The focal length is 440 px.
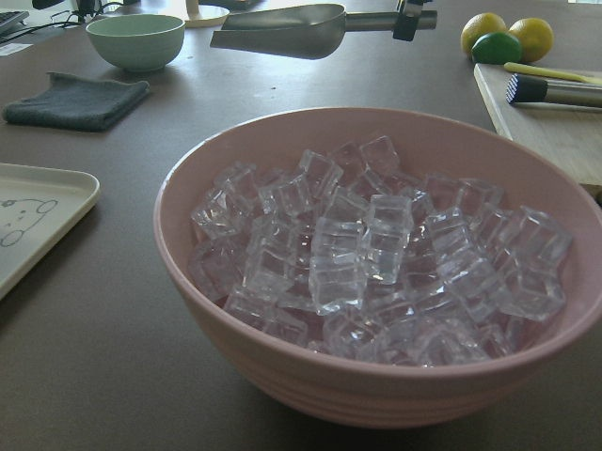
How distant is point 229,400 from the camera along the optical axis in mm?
222

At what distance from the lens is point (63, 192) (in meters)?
0.370

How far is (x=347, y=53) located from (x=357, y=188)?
0.520 m

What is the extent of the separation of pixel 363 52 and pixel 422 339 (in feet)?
2.075

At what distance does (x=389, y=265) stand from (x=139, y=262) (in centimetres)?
17.8

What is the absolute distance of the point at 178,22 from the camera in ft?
2.097

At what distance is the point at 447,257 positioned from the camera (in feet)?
0.727

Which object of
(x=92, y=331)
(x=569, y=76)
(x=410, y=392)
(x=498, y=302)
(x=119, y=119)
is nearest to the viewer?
(x=410, y=392)

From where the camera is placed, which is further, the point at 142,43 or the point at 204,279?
the point at 142,43

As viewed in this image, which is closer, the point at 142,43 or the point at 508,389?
the point at 508,389

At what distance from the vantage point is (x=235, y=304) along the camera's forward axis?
0.197 m

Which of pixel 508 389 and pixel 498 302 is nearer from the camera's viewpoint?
pixel 508 389

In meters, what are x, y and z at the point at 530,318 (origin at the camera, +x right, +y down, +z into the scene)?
(0.098, 0.039, 0.187)

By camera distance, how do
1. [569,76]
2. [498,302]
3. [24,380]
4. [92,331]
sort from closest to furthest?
1. [498,302]
2. [24,380]
3. [92,331]
4. [569,76]

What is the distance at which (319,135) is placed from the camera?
0.279 m

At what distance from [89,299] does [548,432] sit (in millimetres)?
268

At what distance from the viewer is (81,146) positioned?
17.49 inches

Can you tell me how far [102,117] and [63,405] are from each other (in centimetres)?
34.0

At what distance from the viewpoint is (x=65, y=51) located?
0.703 metres

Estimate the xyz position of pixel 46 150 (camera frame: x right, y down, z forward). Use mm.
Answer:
(-254, -77, 434)

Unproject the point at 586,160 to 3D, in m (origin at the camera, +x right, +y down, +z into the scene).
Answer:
(0.260, -0.062, 0.397)

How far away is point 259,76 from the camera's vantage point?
61.6 cm

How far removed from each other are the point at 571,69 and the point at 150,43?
61.2 cm
